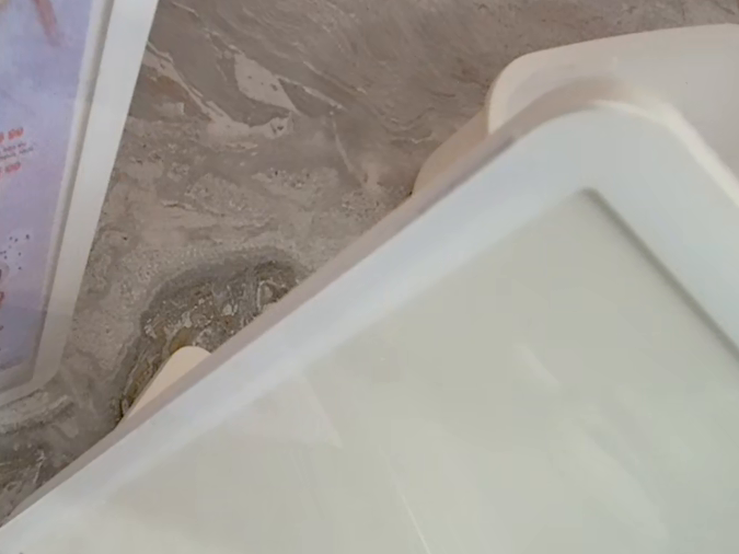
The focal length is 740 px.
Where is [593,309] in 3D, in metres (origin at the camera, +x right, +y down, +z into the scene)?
(0.028, 0.005, 0.115)

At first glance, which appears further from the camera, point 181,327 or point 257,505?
point 181,327

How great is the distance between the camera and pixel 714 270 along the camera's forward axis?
10.8 centimetres

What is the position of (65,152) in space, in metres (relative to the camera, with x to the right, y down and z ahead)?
(-0.067, -0.026, 0.153)

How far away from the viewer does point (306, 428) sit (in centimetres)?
14.0

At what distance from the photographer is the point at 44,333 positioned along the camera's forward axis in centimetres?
21.3

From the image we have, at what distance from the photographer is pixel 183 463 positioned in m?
0.152

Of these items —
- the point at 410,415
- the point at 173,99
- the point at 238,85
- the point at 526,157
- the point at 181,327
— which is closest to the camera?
the point at 526,157

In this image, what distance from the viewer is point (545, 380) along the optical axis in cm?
12.2

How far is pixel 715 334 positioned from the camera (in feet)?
0.362

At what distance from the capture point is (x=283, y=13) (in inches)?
14.72

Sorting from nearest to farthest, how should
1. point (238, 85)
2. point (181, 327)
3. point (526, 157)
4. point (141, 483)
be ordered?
1. point (526, 157)
2. point (141, 483)
3. point (181, 327)
4. point (238, 85)

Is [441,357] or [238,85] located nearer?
[441,357]

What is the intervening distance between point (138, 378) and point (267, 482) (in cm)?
14.1

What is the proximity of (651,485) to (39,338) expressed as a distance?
0.551 feet

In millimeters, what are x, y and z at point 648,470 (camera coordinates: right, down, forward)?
(38, 27, 123)

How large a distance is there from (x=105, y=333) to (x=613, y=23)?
39.6 centimetres

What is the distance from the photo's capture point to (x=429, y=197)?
0.387ft

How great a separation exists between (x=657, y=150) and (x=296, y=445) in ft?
0.243

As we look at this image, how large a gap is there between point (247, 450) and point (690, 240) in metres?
0.080

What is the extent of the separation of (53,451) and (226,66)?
18.6cm

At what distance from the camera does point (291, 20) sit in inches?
14.81

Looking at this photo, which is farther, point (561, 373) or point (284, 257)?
point (284, 257)
